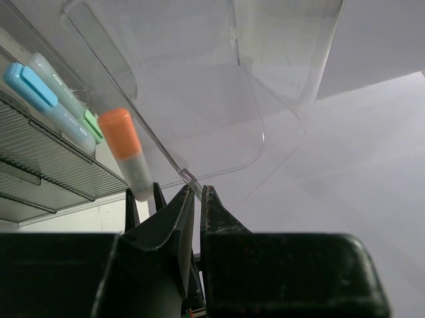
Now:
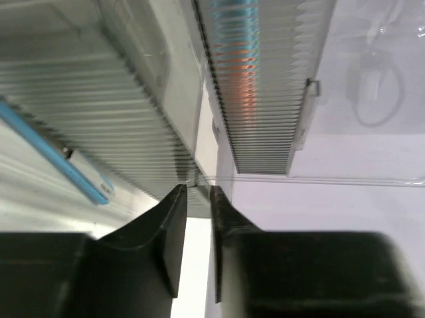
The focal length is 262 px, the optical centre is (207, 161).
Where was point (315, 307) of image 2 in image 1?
on the gripper
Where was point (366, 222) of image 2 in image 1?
[283, 189]
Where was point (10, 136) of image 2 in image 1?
out of view
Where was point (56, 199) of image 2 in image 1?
out of view
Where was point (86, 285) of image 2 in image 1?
on the gripper
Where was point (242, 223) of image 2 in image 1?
on the gripper
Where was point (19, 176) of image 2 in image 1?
out of view
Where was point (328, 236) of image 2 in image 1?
on the gripper
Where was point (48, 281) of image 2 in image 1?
on the gripper
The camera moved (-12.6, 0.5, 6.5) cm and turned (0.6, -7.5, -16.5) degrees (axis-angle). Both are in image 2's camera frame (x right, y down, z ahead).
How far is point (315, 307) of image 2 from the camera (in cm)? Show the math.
Match in image 1: it moves with the camera, so can't triangulate
Depth by eye ~ 2.9 cm
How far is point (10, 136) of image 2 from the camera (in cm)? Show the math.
Match in image 1: out of view, so can't triangulate
Depth by eye ~ 14.3 cm
